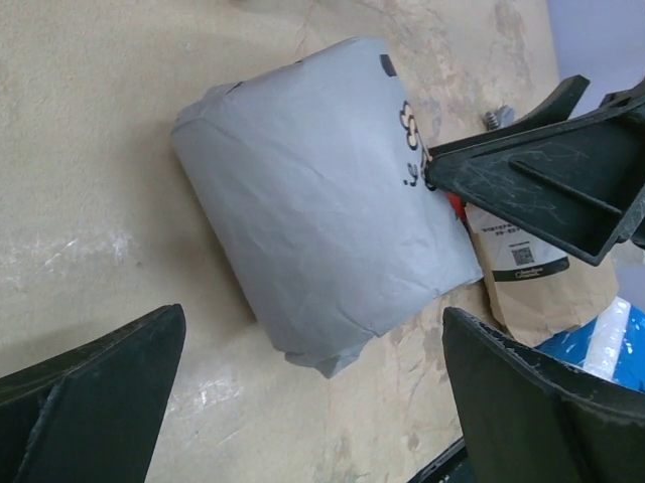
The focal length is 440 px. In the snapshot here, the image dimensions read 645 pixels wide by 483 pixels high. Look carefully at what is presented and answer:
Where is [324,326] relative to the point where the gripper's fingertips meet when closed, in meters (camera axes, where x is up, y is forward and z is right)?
(-0.012, 0.040, 0.004)

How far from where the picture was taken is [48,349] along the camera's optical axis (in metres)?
0.177

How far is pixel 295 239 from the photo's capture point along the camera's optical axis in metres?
0.179

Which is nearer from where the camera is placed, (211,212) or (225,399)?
(211,212)

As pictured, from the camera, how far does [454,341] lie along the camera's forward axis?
131 mm

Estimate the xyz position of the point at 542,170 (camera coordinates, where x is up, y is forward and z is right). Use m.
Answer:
(0.032, 0.190, 0.098)

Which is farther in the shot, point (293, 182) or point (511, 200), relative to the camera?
point (511, 200)

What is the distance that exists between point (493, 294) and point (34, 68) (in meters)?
0.361

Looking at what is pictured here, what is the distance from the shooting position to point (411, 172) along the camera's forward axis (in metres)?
0.188

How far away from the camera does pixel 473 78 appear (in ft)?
1.447

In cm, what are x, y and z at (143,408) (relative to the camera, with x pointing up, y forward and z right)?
(-4.4, 11.6, -4.8)

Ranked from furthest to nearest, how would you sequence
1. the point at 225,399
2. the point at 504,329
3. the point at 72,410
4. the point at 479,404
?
1. the point at 504,329
2. the point at 225,399
3. the point at 479,404
4. the point at 72,410

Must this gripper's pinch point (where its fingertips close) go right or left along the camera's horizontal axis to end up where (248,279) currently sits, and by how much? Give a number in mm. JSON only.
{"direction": "left", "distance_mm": 29}

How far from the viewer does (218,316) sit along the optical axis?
0.228m

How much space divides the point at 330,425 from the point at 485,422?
182 mm

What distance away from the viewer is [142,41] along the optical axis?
216 mm

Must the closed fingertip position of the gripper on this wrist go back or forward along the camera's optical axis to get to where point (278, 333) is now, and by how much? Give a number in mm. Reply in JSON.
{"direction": "forward", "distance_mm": 49}

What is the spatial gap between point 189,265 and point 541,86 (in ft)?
1.778

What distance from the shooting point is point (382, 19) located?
348mm

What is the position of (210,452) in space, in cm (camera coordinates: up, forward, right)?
(-10.5, 21.7, -5.6)

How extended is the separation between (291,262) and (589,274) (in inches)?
10.95

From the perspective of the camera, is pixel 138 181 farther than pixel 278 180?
Yes

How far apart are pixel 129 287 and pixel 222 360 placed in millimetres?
61

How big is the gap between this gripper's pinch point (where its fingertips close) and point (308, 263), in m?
0.037

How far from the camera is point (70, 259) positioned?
7.29 inches

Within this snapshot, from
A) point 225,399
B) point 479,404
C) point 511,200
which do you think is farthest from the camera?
point 225,399

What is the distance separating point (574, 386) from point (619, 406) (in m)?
0.012
